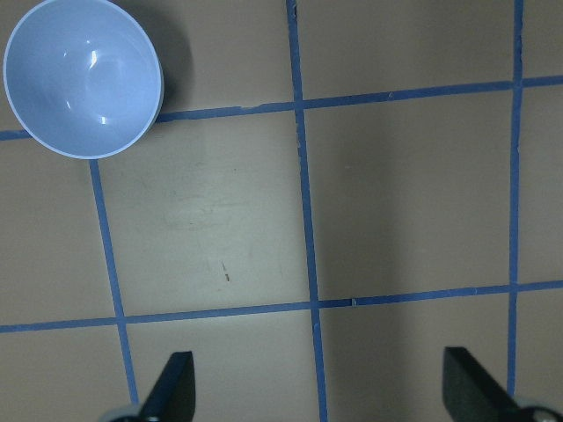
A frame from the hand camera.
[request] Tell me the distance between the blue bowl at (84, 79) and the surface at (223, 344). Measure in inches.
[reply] 14.1 inches.
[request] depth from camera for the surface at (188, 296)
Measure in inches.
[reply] 20.5 inches.
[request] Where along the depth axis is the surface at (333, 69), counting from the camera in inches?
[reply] 17.8 inches.
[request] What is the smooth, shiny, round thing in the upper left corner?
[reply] It is a pale blue bowl.
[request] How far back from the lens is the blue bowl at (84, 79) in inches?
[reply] 17.7 inches.
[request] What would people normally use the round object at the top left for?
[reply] It is normally used for holding or serving food.
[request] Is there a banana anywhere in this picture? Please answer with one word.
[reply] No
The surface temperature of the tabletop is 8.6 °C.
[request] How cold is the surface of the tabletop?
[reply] 8.6 °C
